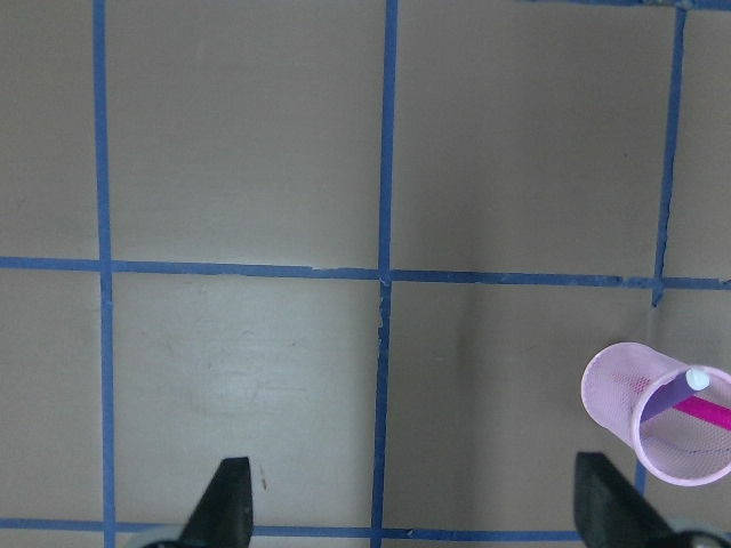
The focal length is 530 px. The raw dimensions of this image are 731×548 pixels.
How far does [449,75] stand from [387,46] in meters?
0.057

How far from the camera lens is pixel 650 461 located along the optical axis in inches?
15.06

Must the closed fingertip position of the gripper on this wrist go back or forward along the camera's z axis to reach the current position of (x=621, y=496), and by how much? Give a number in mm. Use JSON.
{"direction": "back", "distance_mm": 40}

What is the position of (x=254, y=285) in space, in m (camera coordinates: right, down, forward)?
(-0.100, 0.009, 0.461)

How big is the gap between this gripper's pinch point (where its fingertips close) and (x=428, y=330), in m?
0.311

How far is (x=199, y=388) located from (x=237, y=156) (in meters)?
0.205

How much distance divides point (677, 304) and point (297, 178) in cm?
35.4

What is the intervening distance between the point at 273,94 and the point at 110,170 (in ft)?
0.503

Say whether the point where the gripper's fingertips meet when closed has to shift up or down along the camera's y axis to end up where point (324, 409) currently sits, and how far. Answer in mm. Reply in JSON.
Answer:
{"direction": "down", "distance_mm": 62}

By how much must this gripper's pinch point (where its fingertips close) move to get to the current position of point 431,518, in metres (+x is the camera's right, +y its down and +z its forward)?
(0.045, 0.165, 0.325)

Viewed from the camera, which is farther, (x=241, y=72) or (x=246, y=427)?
(x=246, y=427)

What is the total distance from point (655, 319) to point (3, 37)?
0.608m

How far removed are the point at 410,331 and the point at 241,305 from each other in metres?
0.150

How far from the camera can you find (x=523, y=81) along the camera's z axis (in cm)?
45.0

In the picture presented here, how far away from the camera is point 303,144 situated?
45.1 centimetres

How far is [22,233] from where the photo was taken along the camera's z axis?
17.82 inches

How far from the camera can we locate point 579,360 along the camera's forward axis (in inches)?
18.65

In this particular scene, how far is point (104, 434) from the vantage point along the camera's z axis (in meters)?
0.471

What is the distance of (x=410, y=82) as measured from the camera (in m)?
0.448

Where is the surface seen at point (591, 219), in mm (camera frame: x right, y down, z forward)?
(194, -49, 462)

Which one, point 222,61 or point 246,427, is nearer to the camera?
point 222,61

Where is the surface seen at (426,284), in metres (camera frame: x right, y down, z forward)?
(0.051, 0.008, 0.464)

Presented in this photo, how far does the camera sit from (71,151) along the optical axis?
1.467 ft

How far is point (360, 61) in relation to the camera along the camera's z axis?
44.5cm
